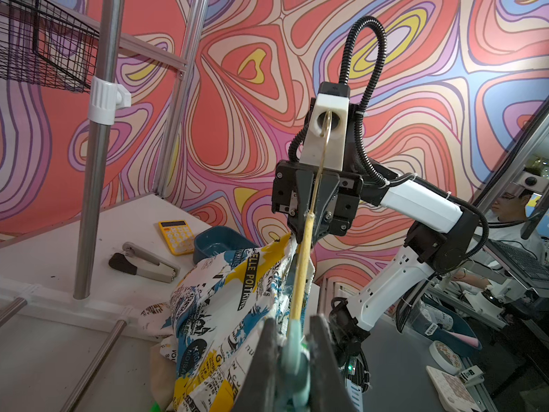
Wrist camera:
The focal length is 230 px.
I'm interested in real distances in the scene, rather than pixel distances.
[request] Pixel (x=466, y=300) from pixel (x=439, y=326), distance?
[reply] 563 millimetres
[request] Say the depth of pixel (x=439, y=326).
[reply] 764 millimetres
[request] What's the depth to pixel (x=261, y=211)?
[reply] 866 millimetres
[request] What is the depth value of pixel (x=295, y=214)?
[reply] 267 millimetres
